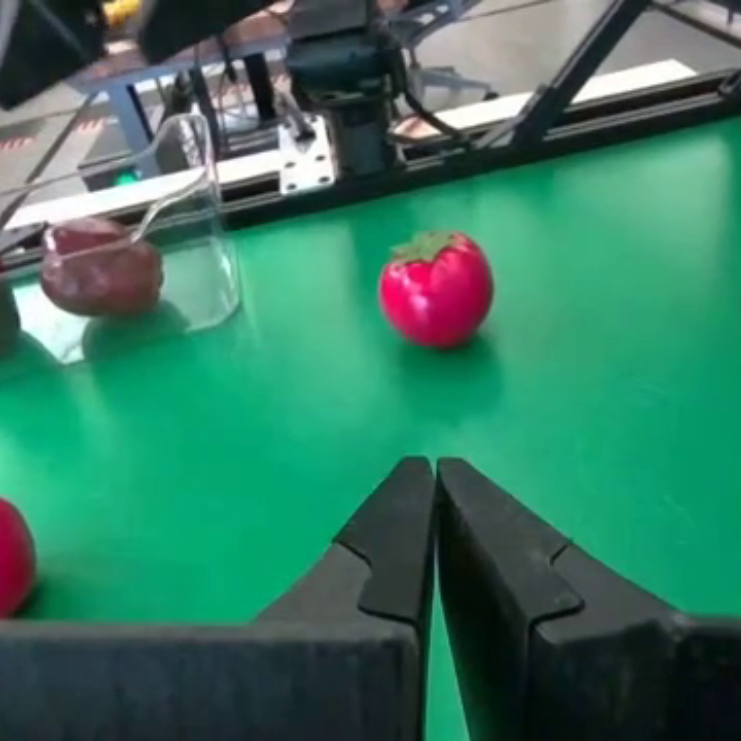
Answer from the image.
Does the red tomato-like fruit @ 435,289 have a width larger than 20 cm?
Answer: Nope.
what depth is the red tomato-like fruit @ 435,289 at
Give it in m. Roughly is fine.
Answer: The depth is 0.37 m.
